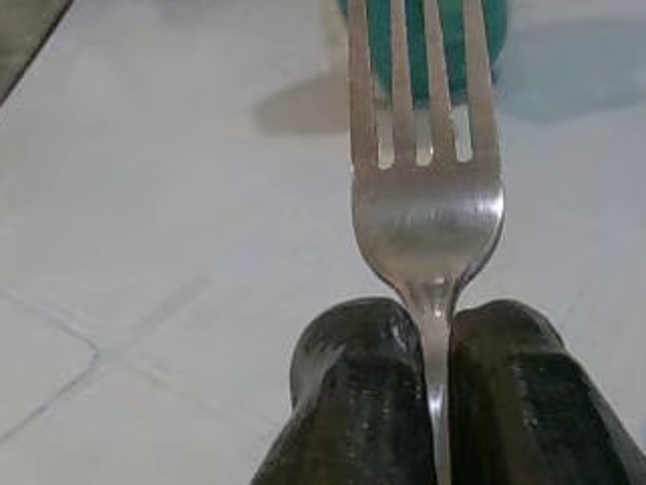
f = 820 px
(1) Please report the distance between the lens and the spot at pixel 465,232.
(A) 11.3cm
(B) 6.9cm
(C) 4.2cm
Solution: A
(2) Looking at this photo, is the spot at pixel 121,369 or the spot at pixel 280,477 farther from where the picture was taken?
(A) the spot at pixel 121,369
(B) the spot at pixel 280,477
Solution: A
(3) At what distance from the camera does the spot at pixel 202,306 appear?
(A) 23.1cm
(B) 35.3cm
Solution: A
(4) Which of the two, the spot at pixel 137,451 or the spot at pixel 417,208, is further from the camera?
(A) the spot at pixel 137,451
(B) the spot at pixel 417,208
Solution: A
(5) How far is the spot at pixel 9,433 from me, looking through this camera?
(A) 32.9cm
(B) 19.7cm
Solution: B
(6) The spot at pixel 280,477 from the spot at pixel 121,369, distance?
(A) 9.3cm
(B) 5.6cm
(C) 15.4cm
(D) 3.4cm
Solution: C
